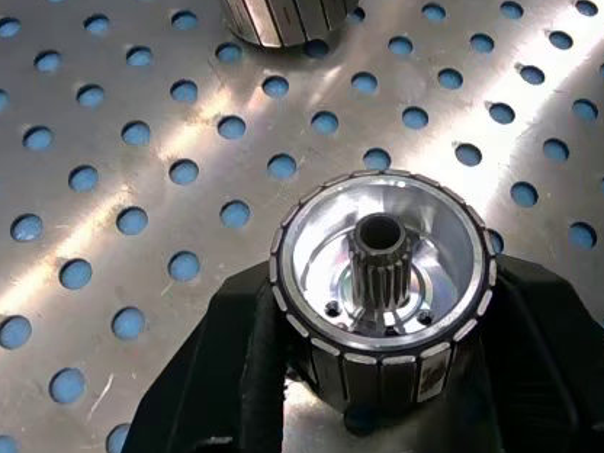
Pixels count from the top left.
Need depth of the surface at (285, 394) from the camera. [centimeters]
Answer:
~10.5 cm
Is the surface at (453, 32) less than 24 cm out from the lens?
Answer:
yes
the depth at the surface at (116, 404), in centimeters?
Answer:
~11.4 cm
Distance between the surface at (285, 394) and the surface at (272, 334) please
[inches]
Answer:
~0.6 in
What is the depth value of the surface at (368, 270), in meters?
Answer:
~0.089 m
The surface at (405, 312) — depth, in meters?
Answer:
~0.092 m
